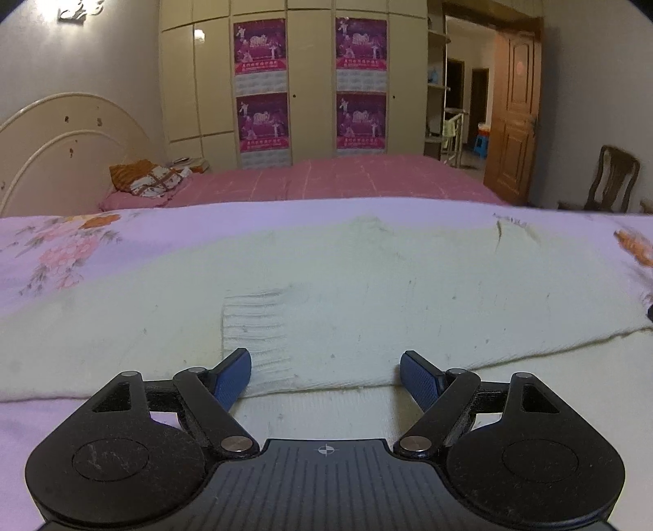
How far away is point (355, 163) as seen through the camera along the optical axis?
1.628 meters

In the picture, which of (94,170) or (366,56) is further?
(366,56)

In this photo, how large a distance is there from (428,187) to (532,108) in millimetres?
2161

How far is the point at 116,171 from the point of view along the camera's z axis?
1.304 meters

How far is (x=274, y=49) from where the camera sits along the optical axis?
1.755 meters

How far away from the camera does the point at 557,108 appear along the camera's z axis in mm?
1925

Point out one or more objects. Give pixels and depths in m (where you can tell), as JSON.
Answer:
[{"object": "wardrobe", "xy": [310, 82], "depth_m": 1.950}, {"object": "pink bed", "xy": [347, 180], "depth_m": 1.320}, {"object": "pale knitted garment", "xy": [367, 294]}, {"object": "ribbed cuff", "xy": [255, 327]}]

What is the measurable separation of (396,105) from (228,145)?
1387 mm

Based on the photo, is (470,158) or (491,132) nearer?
(491,132)

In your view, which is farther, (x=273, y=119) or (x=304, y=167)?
(x=273, y=119)

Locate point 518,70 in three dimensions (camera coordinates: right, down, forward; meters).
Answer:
(1.952, -2.208, 2.089)

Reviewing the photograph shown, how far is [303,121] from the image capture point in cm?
212.6

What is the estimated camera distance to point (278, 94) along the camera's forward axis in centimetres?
198.0

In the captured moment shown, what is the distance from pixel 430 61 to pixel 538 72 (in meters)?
1.076

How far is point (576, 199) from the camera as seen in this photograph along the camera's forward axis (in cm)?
200.2

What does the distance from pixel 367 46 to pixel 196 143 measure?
155.6 centimetres

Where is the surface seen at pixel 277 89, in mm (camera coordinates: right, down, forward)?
(-382, -1491, 1953)

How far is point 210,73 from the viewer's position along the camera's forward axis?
1.793 metres
